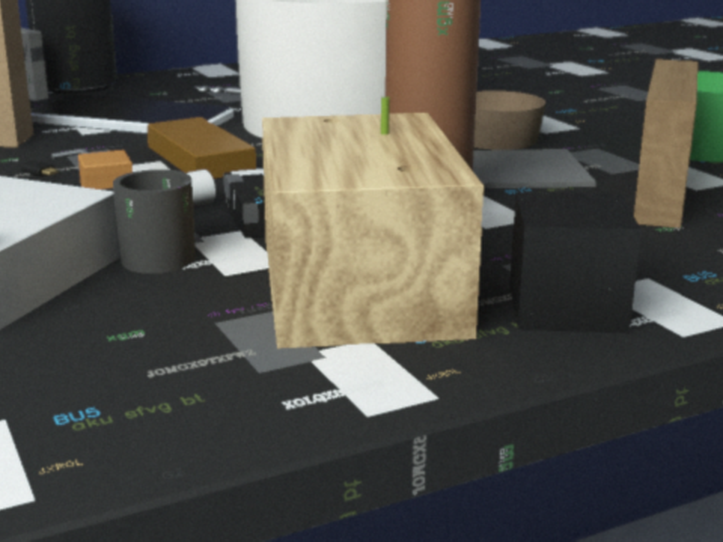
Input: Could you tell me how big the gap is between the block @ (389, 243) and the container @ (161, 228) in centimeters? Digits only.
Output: 3.8
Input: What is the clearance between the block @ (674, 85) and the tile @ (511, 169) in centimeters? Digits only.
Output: 2.7
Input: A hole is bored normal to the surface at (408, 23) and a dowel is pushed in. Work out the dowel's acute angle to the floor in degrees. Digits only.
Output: 0
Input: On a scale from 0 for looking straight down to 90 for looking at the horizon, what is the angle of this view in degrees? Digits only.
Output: 68
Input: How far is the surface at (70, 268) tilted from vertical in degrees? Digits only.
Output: 0
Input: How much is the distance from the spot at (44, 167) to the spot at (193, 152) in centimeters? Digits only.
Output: 10.2
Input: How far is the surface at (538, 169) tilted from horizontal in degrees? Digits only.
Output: 0
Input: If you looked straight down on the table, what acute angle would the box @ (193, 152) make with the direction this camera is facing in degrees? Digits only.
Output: 30
